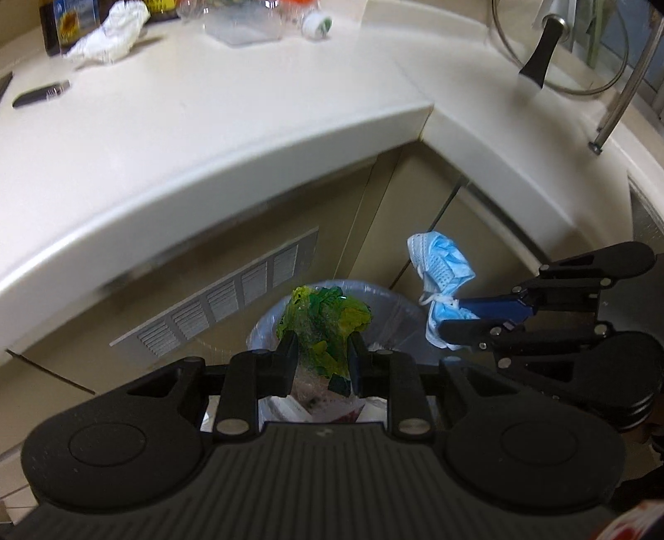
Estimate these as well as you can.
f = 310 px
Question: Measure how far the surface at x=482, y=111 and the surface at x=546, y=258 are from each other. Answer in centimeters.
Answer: 15.1

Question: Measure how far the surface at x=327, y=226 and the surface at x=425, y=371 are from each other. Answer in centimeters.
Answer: 24.3

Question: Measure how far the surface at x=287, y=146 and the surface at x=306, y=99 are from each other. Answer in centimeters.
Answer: 5.7

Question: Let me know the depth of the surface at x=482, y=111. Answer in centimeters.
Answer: 24.5

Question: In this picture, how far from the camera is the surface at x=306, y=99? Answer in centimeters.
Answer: 19.3

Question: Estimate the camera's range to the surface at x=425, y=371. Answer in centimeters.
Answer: 9.3

